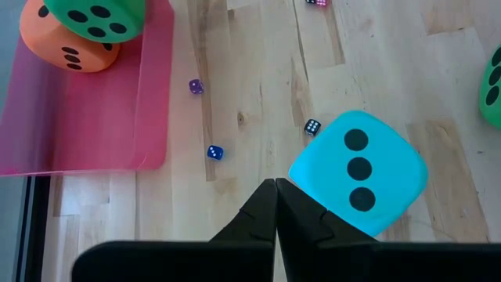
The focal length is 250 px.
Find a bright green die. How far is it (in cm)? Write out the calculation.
Location: (106, 20)
Endpoints: (60, 21), (144, 21)
Size in pixels = 144 - 60 = 84 px
Actual size ≈ 8.8 cm
Depth = focal length · actual size / size in pixels = 250 · 8.8 / 84 = 26.2 cm
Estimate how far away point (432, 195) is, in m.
0.235
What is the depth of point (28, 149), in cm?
32.7
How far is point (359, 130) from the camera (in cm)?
18.7
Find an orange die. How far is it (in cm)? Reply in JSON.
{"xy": [81, 55], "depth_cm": 32.1}
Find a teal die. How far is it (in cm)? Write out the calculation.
Location: (358, 171)
Endpoints: (319, 134), (405, 210)
Size in pixels = √((405 - 319)² + (210 - 134)²) = 115 px
Actual size ≈ 7.8 cm
Depth = focal length · actual size / size in pixels = 250 · 7.8 / 115 = 17.0 cm
